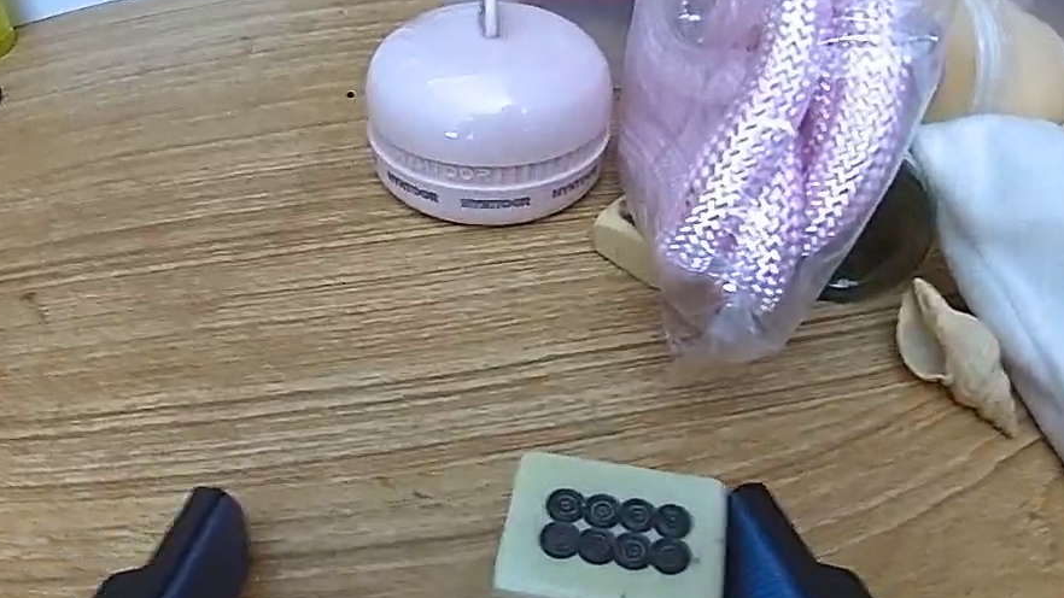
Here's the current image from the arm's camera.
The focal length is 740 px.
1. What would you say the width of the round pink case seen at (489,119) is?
6 cm
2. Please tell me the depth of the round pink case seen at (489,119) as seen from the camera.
16 cm
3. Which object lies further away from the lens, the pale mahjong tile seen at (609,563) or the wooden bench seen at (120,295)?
the wooden bench
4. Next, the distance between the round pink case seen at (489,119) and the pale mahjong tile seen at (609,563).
10 cm
